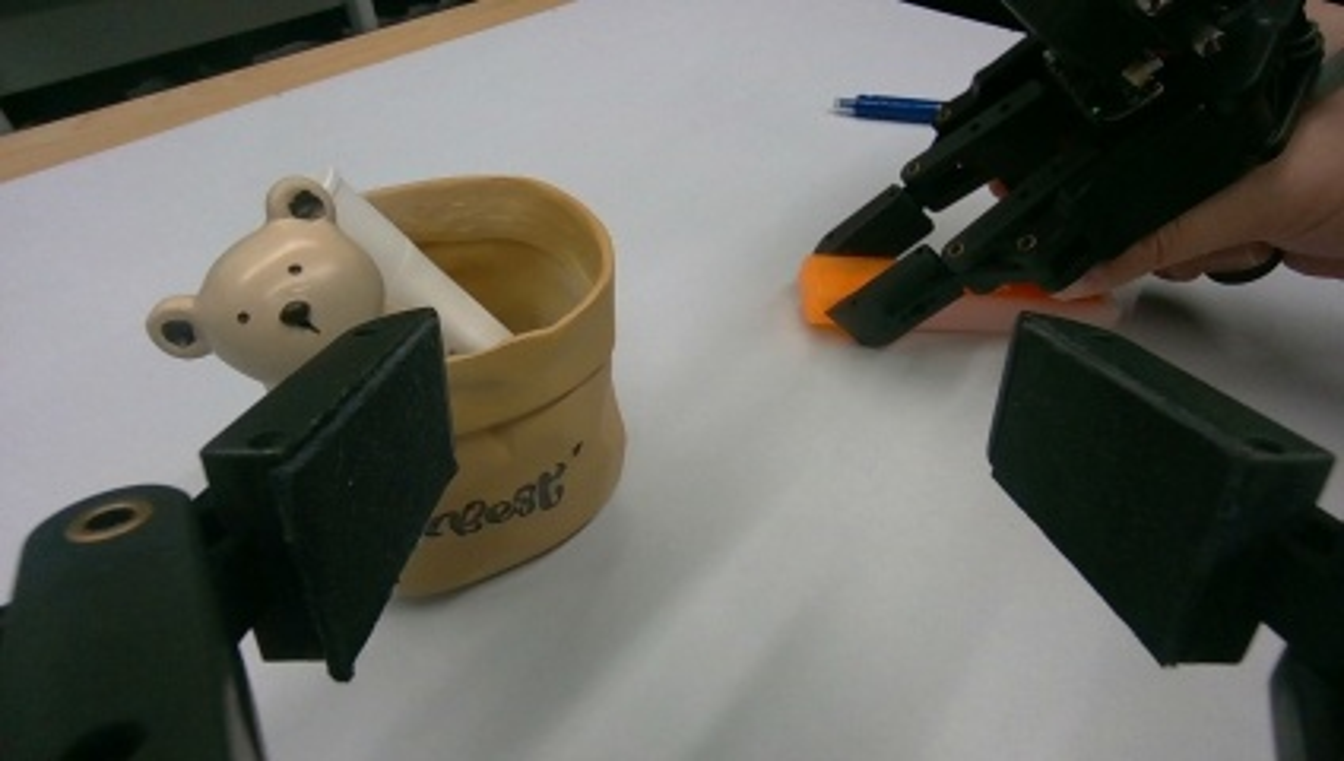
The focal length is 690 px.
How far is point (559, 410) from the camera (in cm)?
14.9
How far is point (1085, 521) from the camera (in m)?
0.086
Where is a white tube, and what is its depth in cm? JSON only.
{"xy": [416, 283], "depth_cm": 15.0}
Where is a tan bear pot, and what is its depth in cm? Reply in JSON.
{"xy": [511, 236], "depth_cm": 17.8}
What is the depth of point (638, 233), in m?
0.293
